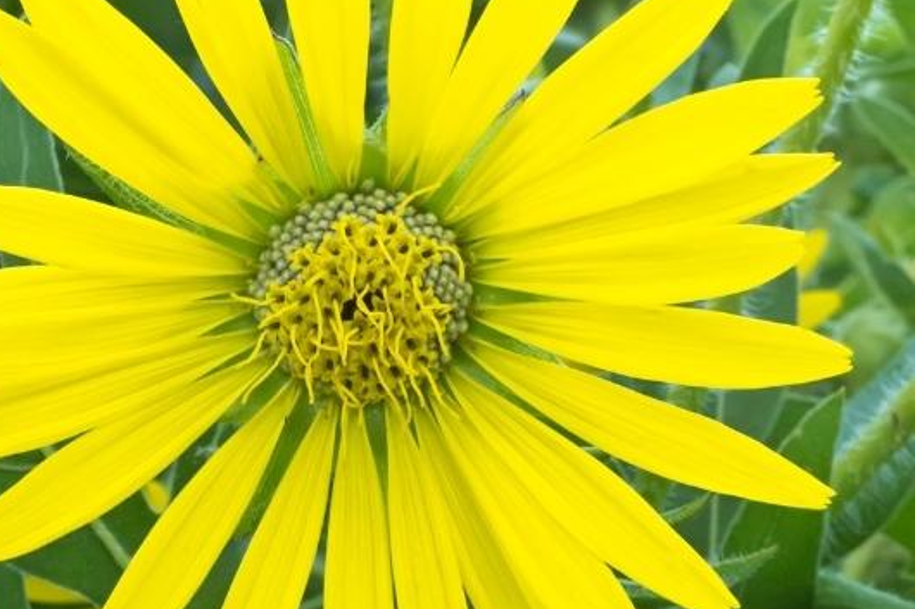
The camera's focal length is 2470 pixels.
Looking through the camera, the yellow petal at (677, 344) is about 0.25 meters away.
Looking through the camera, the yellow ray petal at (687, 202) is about 0.25 meters away.
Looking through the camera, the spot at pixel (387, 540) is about 0.26 meters away.
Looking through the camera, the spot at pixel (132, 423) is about 0.26 meters away.
